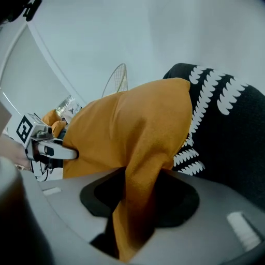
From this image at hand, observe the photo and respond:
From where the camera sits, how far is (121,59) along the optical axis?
85.5cm

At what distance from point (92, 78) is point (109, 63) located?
33.9 cm

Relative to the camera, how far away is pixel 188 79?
0.23 meters

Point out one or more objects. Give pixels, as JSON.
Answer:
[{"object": "pillow", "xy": [138, 134]}]

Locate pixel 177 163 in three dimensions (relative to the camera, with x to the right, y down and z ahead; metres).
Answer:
(0.217, 0.156, 0.329)

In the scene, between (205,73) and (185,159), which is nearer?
(205,73)

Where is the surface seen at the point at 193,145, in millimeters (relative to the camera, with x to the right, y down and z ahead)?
(311, 67, 327)

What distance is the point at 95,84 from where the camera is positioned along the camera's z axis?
1082 millimetres

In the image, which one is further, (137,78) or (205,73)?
(137,78)

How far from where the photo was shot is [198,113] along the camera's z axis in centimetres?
23.8

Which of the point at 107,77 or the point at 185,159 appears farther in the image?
the point at 107,77

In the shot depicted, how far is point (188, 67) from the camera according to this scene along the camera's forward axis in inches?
8.87

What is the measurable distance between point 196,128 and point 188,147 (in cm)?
14.1

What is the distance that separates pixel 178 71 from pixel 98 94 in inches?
50.14

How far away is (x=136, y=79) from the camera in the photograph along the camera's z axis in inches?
41.61

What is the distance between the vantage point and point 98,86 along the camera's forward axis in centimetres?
110.7

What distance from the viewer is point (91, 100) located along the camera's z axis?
4.148 ft

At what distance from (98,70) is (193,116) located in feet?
4.28
